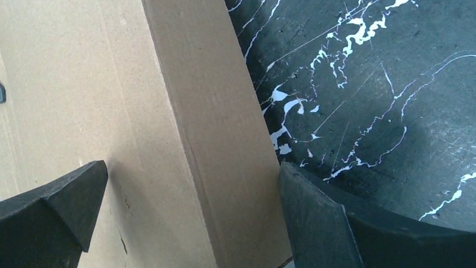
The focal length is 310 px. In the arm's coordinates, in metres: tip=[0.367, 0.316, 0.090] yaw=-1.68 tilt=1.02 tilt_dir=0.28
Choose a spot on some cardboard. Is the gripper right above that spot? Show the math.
Cardboard: at (99, 33)
Spot straight below the gripper: (190, 168)
Offset right in the image: about -0.042 m
Offset up in the image: about 0.067 m
Image right, in the arm's axes = (cos(yaw), sin(yaw)) = (cos(-1.68), sin(-1.68)) = (-0.109, -0.994)
Image up, in the arm's axes = (-sin(yaw), cos(yaw)) = (0.994, -0.109)
Move = offset right * image right + offset up * image up = -0.042 * (-0.109, -0.994) + 0.067 * (0.994, -0.109) = (0.071, 0.034) m
Target = tip + move = (0.367, 0.316) + (0.071, 0.034) = (0.438, 0.350) m
Length of the move = sqrt(0.071^2 + 0.034^2) = 0.079 m
Lined up (within 0.02 m)? 0.079 >= 0.02, so no
